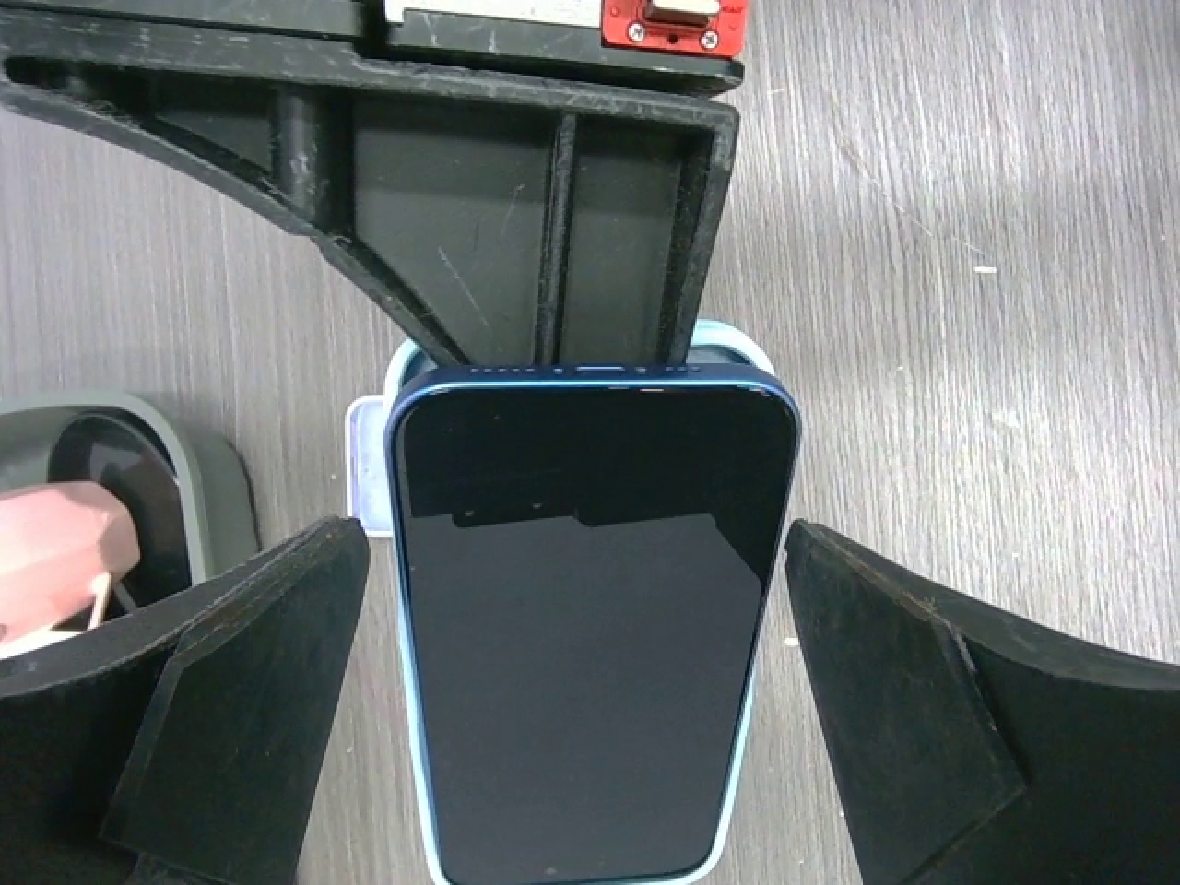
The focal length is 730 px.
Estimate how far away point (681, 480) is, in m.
0.13
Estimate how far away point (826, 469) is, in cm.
32.9
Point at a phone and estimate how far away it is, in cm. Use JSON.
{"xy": [592, 511], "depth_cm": 12.8}
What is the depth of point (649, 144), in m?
0.11
